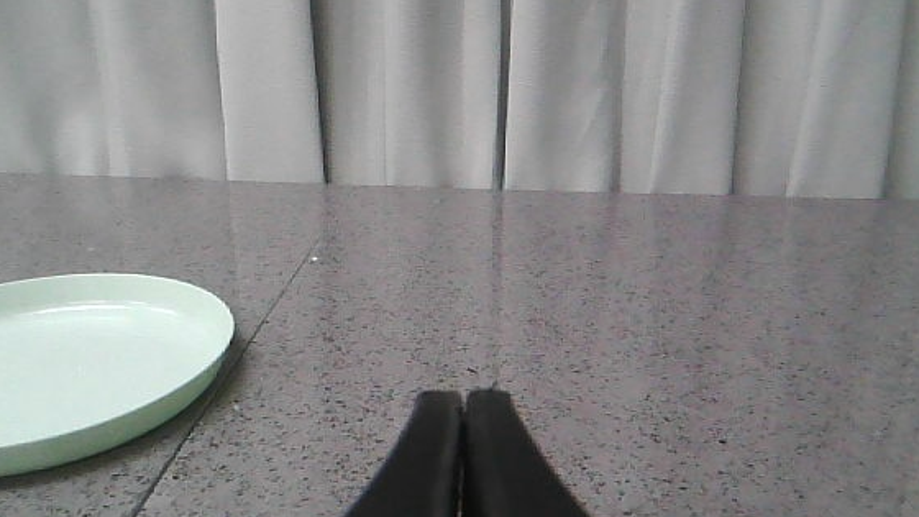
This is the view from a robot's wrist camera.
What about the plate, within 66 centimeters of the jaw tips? Yes
